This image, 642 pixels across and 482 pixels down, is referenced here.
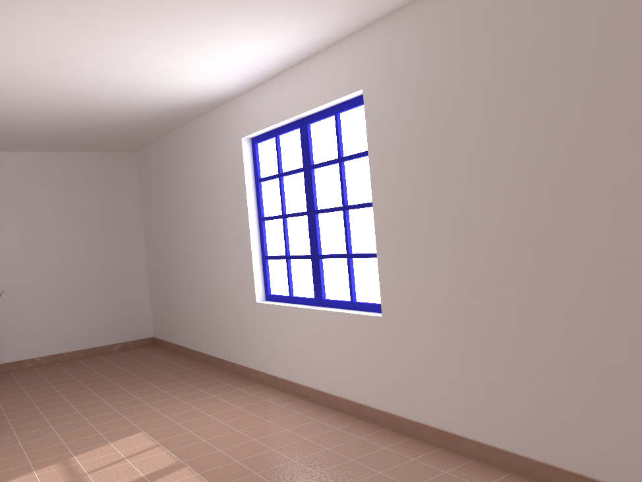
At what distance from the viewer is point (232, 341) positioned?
5.59 m

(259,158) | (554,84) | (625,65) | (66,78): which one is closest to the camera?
(625,65)

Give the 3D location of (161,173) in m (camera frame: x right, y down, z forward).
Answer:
(-1.87, -0.78, 6.86)

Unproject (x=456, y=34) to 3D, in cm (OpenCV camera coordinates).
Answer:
(69, -106, 299)

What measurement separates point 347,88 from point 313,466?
2303mm

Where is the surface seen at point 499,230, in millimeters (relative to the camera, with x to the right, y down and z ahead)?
(877, -53, 2866)

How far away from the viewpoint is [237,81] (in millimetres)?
4575

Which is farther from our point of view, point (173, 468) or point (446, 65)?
point (173, 468)

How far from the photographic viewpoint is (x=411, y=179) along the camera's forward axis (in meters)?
3.35

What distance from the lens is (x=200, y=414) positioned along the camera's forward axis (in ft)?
14.3

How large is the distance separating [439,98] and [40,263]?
18.2 feet

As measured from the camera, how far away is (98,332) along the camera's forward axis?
7232mm

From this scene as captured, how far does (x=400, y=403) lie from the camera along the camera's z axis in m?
3.60

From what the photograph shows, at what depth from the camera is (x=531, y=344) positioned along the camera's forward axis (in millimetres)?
2764

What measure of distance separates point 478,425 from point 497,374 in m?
0.33

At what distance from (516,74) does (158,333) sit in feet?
19.4

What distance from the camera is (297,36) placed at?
3.64 metres

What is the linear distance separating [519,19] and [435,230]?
1141 millimetres

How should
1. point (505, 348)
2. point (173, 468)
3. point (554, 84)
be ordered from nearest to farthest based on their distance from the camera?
point (554, 84) → point (505, 348) → point (173, 468)

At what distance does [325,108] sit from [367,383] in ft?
6.31

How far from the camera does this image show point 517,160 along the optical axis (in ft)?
9.00

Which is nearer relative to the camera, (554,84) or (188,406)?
(554,84)

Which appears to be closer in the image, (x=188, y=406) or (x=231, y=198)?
(x=188, y=406)
